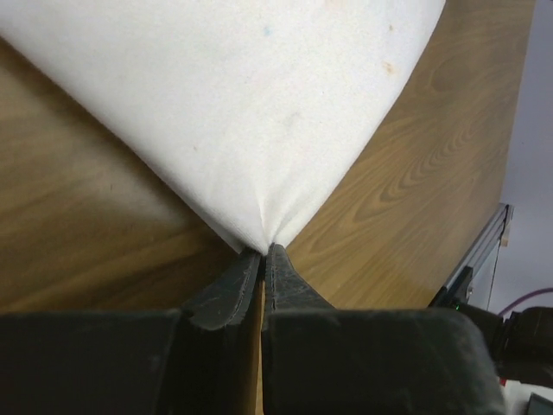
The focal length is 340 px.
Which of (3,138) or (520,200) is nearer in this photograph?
(3,138)

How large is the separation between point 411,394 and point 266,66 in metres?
0.127

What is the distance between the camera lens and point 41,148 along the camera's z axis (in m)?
0.088

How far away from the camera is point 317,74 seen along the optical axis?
0.151 metres

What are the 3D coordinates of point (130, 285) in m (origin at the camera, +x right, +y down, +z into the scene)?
(-0.051, 0.025, 0.115)

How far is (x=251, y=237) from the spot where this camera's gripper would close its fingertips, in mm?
16

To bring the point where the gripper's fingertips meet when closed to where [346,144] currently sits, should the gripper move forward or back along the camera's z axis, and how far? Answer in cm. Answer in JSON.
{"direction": "forward", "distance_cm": 2.2}

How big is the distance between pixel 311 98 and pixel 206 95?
2.10 inches

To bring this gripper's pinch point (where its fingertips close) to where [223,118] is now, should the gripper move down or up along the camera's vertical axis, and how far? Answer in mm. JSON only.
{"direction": "up", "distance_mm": 50}

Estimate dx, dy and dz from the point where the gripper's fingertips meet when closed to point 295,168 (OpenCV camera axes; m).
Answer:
(0.013, -0.036, 0.001)

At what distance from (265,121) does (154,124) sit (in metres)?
0.046

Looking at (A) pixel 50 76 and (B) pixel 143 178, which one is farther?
(B) pixel 143 178

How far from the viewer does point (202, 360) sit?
0.147ft

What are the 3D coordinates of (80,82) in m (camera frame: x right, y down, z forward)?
(-0.053, -0.035, 0.089)

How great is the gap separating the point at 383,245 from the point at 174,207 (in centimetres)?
18.8

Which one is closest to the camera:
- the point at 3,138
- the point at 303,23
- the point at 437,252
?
the point at 3,138

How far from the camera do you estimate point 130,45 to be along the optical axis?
97 mm

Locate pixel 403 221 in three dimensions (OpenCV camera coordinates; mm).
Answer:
(106, 8, 286)

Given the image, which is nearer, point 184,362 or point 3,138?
point 184,362

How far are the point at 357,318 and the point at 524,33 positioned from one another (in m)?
0.600

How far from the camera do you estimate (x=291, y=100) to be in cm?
14.4

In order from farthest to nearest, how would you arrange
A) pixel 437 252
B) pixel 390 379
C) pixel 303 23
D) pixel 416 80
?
pixel 437 252 → pixel 416 80 → pixel 303 23 → pixel 390 379

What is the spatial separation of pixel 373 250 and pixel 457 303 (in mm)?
281

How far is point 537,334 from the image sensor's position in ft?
1.209

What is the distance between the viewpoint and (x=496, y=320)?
41.5 cm

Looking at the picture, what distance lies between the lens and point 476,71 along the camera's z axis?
0.346 m

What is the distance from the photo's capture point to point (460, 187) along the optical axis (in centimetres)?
39.2
